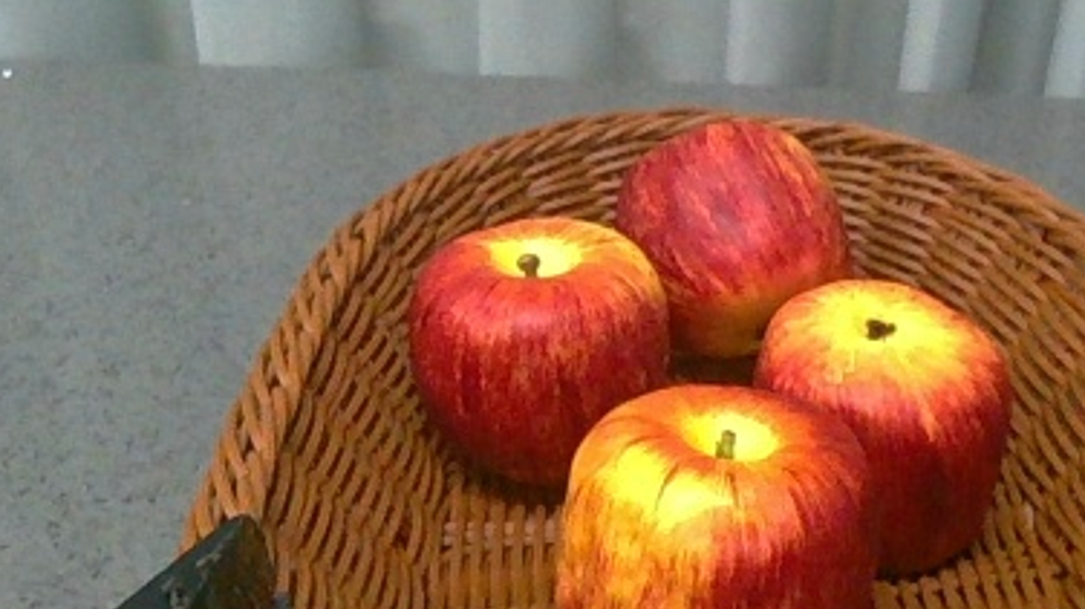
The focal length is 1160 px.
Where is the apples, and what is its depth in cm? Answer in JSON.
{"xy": [717, 549], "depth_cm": 22.6}
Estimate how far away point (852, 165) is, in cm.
40.8
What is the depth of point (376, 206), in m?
0.360
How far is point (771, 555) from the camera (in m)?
0.228
